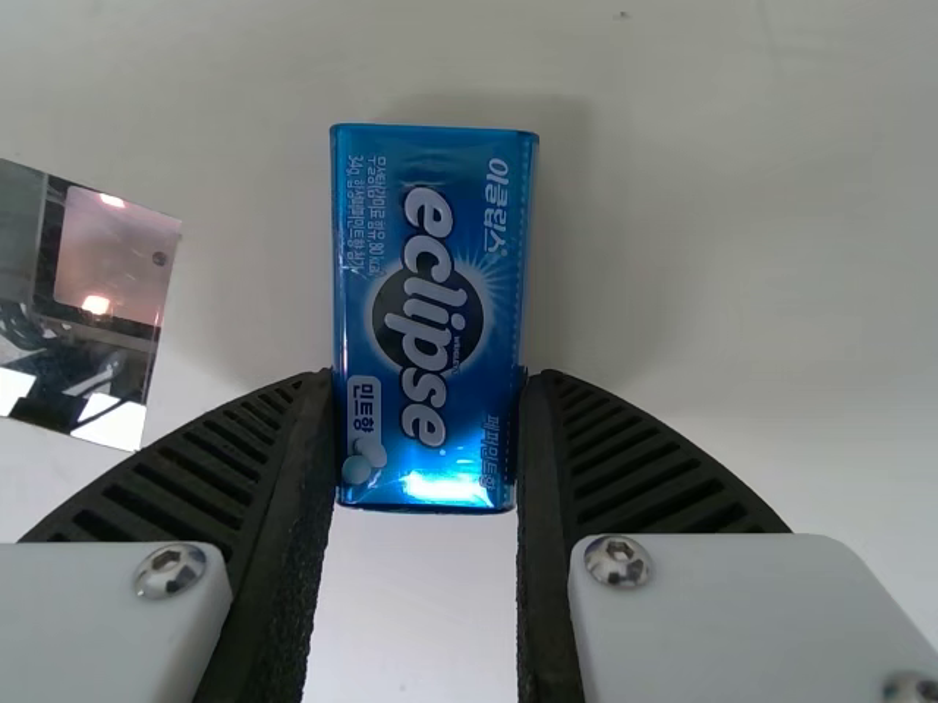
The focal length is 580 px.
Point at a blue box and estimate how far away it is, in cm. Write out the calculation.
Location: (431, 201)
Edge pixels: (422, 509), (434, 128)
Size in pixels = √((434 - 422)² + (509 - 128)²) = 381 px
Real size ≈ 7.5 cm
Depth = focal length × real size / size in pixels = 580 × 7.5 / 381 = 11.4 cm
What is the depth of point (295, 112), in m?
0.125
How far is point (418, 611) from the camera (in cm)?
15.6
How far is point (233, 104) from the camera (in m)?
0.124
